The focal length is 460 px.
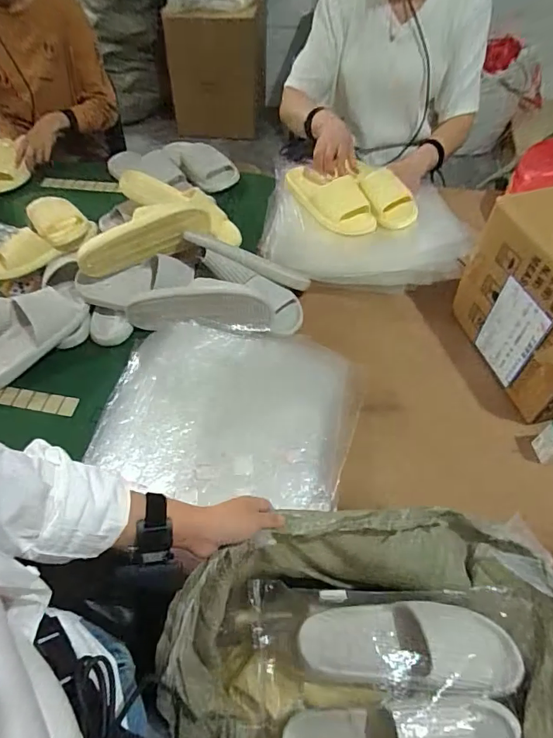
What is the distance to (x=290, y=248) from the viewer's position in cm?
101.0

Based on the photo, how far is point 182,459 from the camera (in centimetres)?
70.5

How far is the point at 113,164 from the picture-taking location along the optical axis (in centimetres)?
118.7

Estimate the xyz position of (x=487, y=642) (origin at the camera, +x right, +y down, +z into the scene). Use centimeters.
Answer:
(26.3, 34.9, 57.8)

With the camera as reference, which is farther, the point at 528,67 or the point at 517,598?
the point at 528,67

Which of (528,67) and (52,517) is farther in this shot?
(528,67)

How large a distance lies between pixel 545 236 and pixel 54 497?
0.727 metres

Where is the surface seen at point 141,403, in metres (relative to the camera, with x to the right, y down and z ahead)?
(-0.232, 0.063, 0.762)

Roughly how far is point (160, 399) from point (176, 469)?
5.31 inches

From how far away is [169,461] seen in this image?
0.698 metres

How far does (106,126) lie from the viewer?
52.58 inches

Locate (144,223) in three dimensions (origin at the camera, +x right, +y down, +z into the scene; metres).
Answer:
(-0.233, -0.244, 0.814)

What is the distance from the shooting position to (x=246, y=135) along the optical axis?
233.6 centimetres

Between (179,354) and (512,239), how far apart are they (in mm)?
548

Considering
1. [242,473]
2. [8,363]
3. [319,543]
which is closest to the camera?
[319,543]

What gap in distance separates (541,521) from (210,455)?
1.624ft

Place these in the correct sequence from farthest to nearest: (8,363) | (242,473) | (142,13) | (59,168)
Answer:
(142,13), (59,168), (8,363), (242,473)

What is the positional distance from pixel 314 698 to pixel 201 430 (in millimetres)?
421

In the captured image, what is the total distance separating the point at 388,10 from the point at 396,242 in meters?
0.560

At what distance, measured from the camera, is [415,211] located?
3.446 feet

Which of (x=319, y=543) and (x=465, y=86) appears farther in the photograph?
(x=465, y=86)

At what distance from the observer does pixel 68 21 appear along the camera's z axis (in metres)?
1.166

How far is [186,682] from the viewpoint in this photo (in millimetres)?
464
